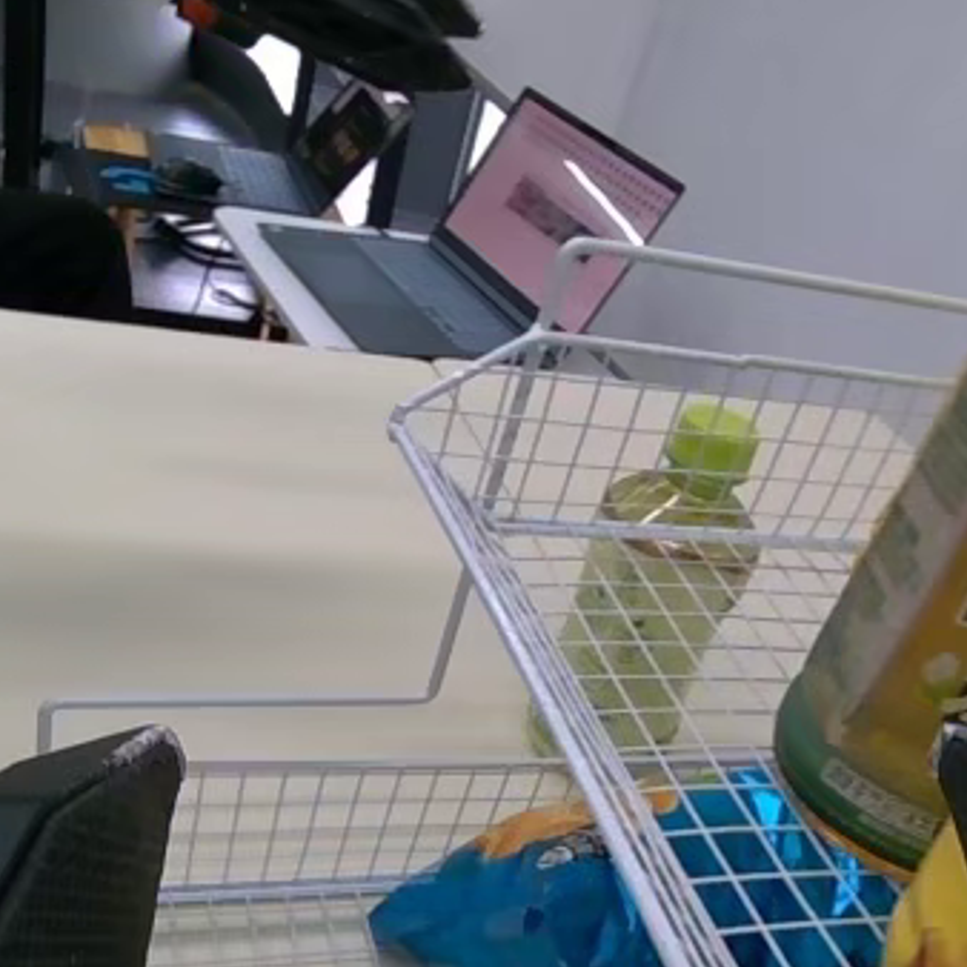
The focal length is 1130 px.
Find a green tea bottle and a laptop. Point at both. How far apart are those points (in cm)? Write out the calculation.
Green tea bottle: pixel (650, 607), depth: about 39.2 cm
Laptop: pixel (459, 293), depth: about 122.6 cm
Difference across the image: about 38.8 cm
Depth difference = 122.6 - 39.2 = 83.4 cm
Distance = sqrt(difference across the image^2 + depth difference^2) = sqrt(38.8^2 + 83.4^2) = 92.0 cm
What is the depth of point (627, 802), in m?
0.19
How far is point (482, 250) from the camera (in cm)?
125.8
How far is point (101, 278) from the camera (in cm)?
113.8
